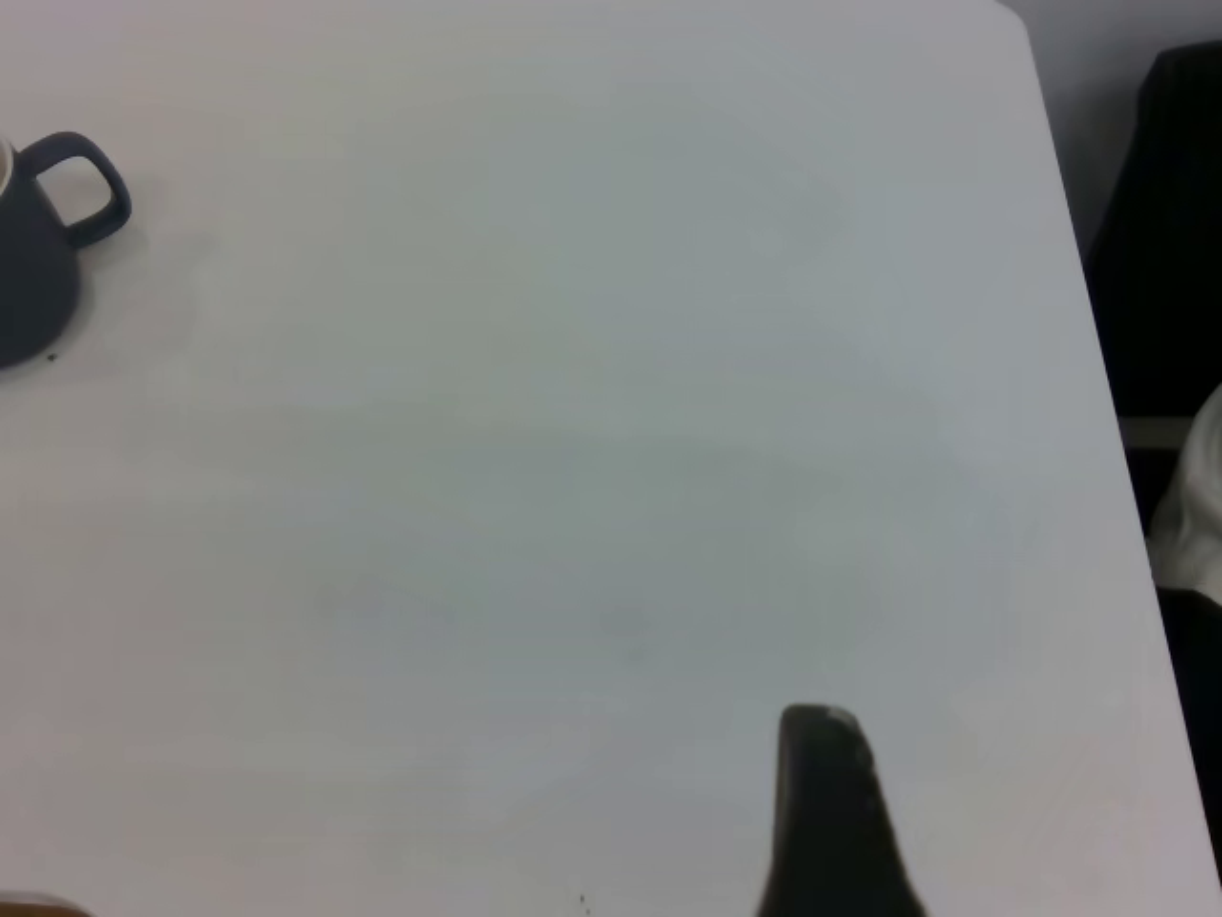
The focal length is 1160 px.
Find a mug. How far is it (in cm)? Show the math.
Pixel: (41, 268)
Opposite edges: (65, 132), (65, 325)
Size in pixels = 325 - 132 = 193 px
True size ~ 8.7 cm
Distance = focal length * true size / size in pixels = 1160 * 8.7 / 193 = 52.3 cm
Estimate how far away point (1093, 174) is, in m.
0.976
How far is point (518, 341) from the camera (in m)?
0.567
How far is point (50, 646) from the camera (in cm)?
47.7
